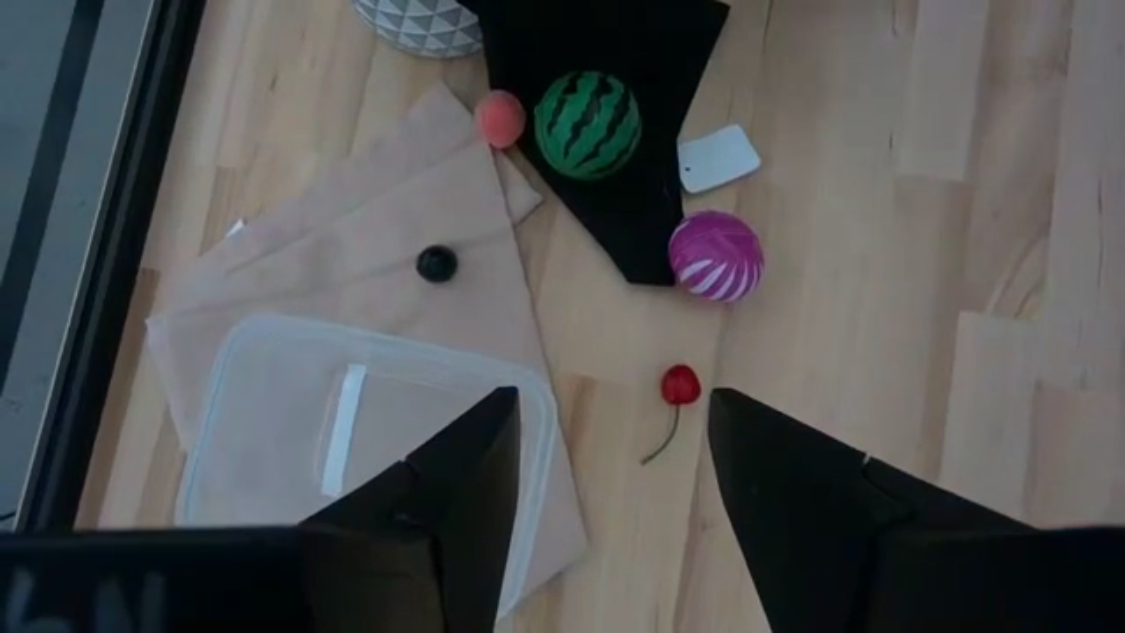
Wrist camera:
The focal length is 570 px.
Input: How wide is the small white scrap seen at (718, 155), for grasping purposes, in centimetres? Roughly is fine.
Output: Side to side, the width of the small white scrap seen at (718, 155) is about 3 centimetres.
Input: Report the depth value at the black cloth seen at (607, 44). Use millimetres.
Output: From the viewpoint of this photo, the black cloth seen at (607, 44) is 369 millimetres away.
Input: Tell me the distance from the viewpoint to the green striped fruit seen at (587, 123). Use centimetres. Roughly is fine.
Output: The green striped fruit seen at (587, 123) appears at a camera distance of 31 centimetres.
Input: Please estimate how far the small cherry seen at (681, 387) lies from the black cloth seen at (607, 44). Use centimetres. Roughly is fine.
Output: Taking depth into account, the small cherry seen at (681, 387) and the black cloth seen at (607, 44) are 23 centimetres apart.
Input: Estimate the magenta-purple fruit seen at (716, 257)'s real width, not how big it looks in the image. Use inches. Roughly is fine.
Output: The breadth of the magenta-purple fruit seen at (716, 257) is about 2 inches.
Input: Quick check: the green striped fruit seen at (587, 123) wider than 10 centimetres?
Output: No
